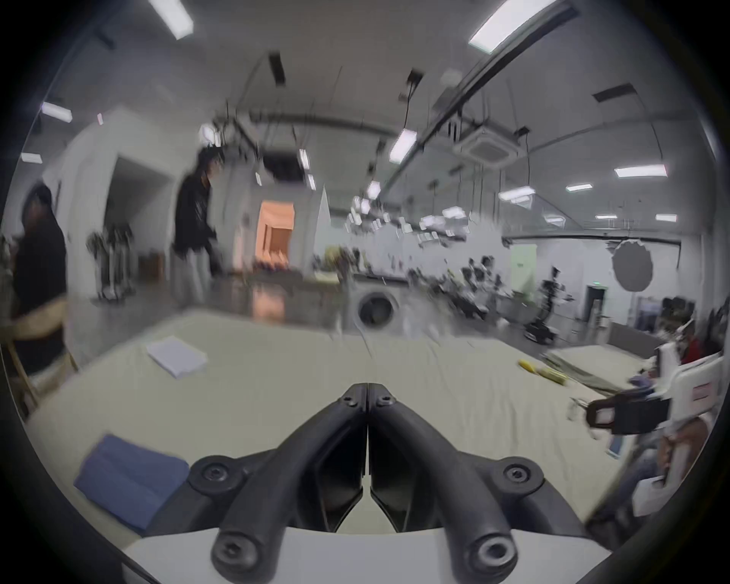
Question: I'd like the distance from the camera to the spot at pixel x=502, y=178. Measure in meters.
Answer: 6.463 m

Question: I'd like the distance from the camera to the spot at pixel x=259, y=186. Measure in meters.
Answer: 5.946 m

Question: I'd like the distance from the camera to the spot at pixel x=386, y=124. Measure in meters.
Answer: 5.243 m

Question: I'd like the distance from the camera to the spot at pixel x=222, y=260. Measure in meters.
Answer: 5.496 m

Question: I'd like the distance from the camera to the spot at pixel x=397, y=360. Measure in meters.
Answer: 0.877 m

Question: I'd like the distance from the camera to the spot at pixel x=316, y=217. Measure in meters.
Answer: 6.545 m

